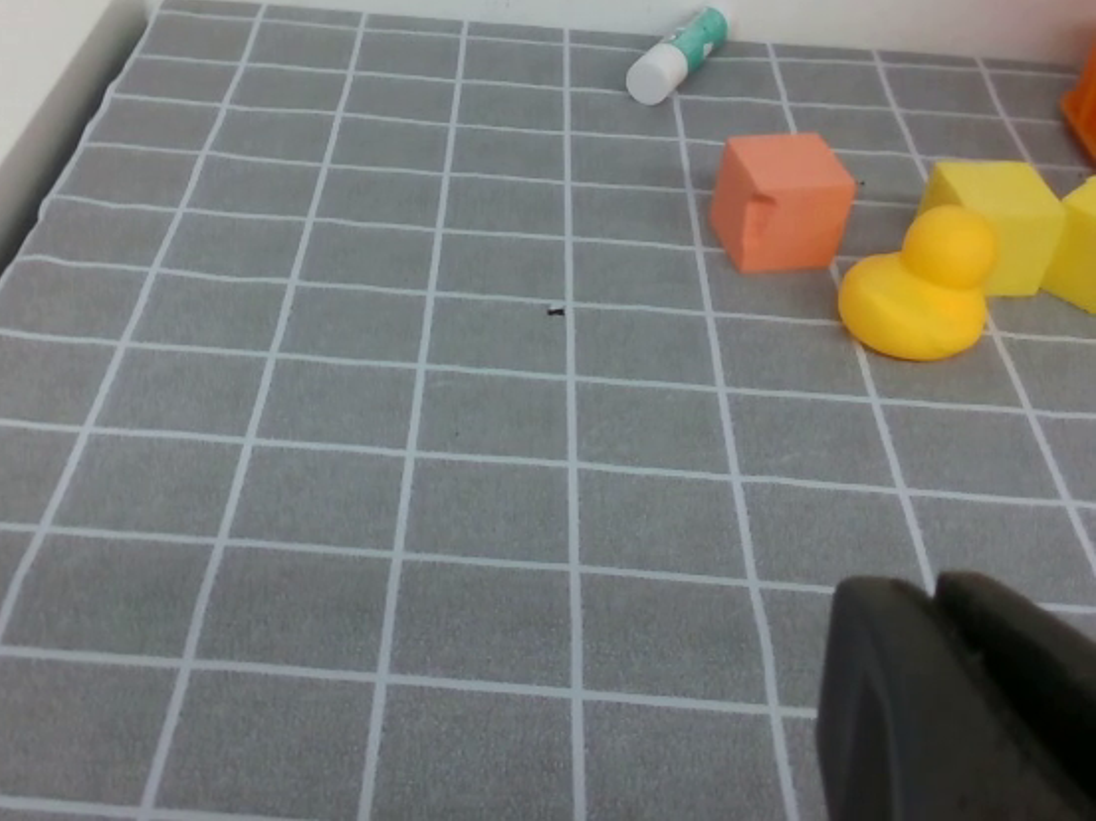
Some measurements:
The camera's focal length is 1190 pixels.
A grasp on the orange block located at (785, 191) requires a jaw opening of about 0.051 meters.
The depth of the orange block located at (785, 191) is 0.422 meters.
